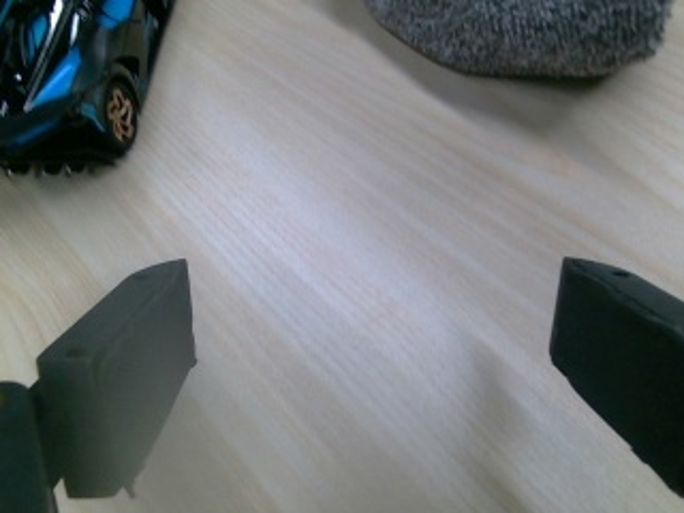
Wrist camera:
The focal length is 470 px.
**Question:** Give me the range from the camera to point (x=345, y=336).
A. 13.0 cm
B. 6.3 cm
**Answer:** A.

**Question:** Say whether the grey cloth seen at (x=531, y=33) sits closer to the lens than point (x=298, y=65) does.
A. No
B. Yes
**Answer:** B.

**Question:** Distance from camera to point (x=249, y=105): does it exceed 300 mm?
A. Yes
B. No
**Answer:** B.

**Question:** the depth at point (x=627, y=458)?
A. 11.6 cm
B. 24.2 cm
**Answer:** A.

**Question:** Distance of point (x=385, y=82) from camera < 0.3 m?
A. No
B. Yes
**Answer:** B.

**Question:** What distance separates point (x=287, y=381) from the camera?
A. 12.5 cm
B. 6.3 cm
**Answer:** A.

